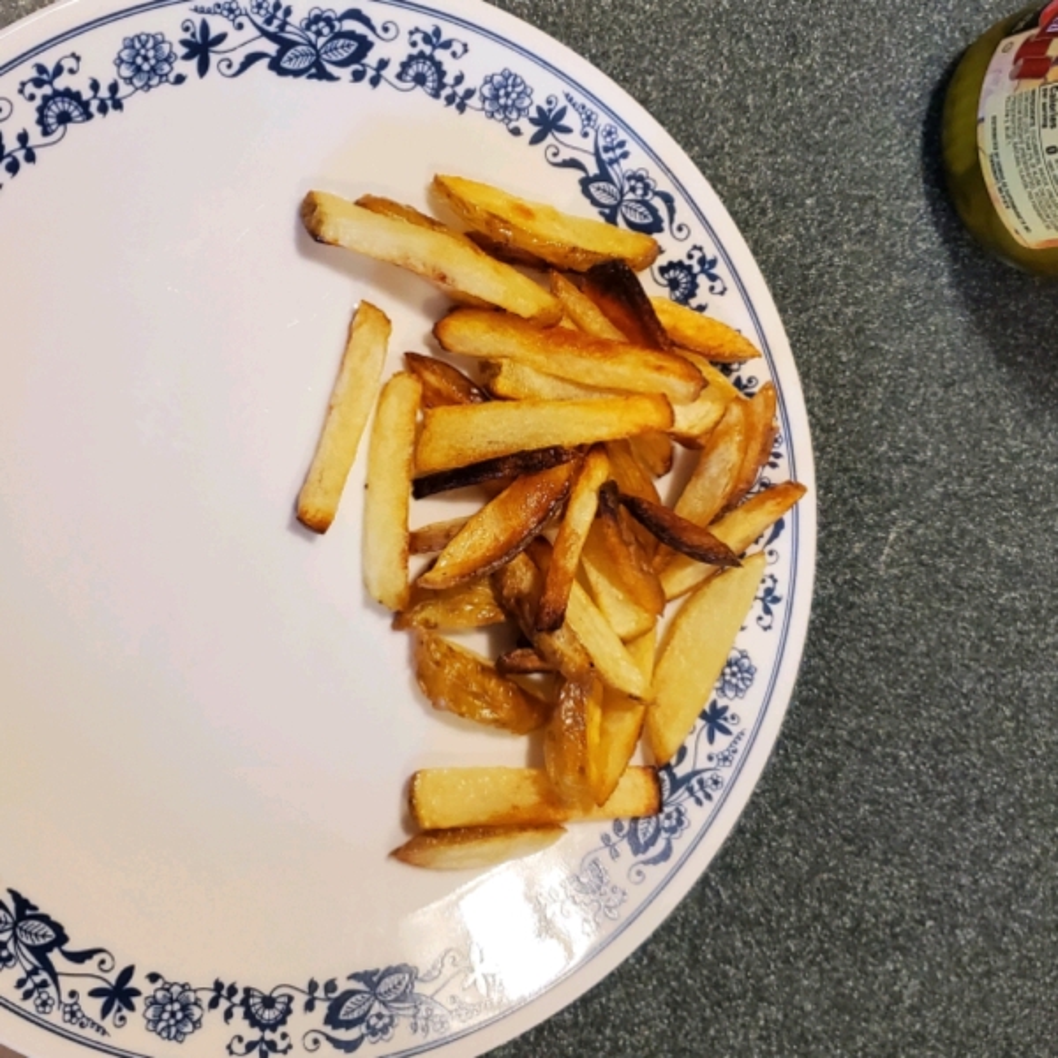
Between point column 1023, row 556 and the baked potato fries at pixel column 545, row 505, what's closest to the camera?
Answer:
the baked potato fries at pixel column 545, row 505
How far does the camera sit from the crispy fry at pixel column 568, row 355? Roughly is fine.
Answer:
34 cm
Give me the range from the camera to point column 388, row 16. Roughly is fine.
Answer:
34 cm
